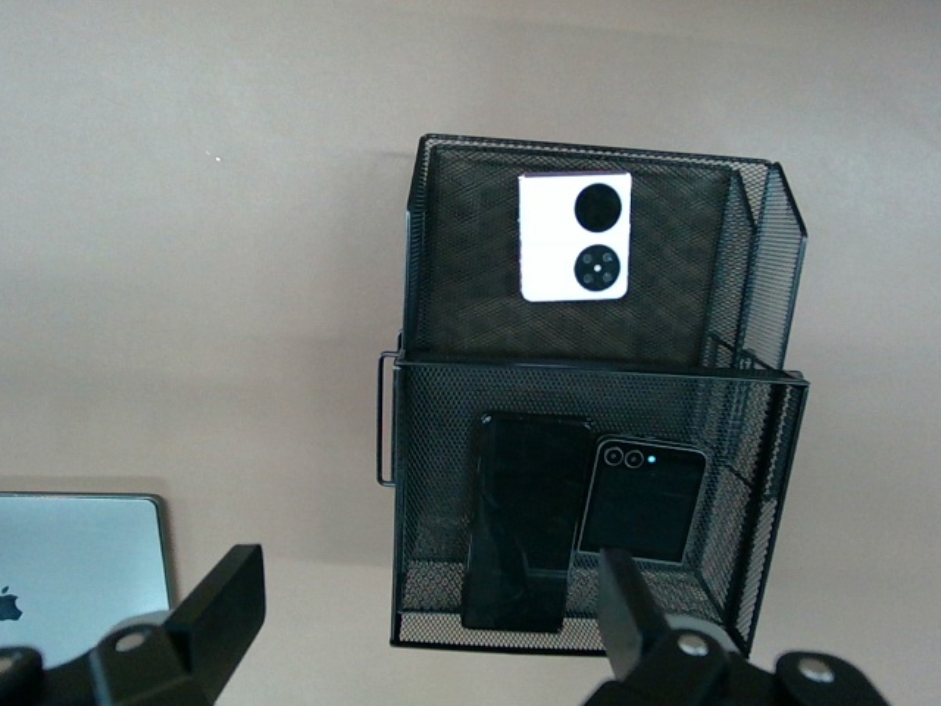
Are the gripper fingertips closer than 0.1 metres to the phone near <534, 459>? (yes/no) no
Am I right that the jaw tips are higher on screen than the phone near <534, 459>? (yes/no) no
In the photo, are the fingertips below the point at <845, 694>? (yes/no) no
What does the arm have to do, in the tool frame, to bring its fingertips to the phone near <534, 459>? right 0.051 metres, down 0.029 metres, forward 0.196 metres
